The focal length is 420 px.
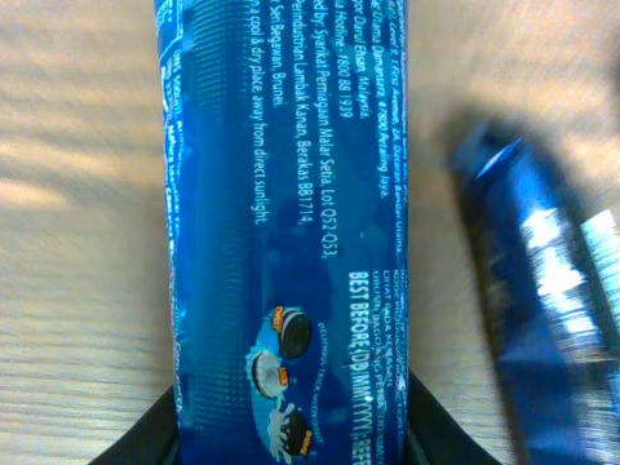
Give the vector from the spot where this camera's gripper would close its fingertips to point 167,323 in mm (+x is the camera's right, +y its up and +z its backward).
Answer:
(-35, 8, -21)

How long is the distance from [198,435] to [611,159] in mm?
127

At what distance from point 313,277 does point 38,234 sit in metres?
0.099

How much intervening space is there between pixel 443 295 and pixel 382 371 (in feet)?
0.194

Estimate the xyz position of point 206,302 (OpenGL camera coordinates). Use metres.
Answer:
(-0.015, -0.010, -0.062)

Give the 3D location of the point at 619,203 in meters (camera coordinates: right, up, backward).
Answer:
(0.085, 0.008, -0.119)

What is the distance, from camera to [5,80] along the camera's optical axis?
0.402 feet

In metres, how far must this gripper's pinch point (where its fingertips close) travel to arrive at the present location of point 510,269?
0.059

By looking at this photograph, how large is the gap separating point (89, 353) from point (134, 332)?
1.4 cm

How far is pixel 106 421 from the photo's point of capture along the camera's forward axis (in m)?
0.114

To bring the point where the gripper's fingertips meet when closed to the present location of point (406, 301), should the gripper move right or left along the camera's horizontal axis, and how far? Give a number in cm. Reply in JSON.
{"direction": "right", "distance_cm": 2.1}

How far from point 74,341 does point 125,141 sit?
60 mm

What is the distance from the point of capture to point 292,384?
6.0cm

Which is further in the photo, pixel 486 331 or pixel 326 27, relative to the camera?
pixel 486 331

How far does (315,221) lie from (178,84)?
0.103ft

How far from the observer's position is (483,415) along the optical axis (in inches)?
4.50

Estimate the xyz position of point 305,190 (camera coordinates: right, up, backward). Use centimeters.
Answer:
(-0.1, 0.6, -6.1)

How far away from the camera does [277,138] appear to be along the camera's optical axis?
0.199 ft

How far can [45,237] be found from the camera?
0.119 meters

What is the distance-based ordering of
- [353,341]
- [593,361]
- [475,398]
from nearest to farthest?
[353,341], [593,361], [475,398]

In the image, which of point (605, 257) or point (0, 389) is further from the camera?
point (0, 389)

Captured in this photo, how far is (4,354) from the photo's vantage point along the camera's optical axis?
0.116 meters

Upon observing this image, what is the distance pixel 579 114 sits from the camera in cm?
12.1

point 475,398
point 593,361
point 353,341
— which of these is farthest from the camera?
point 475,398

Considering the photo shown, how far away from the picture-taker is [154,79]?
12.2 cm

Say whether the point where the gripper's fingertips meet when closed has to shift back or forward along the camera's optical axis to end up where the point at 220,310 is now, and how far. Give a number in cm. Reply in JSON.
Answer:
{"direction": "back", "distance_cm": 3.4}
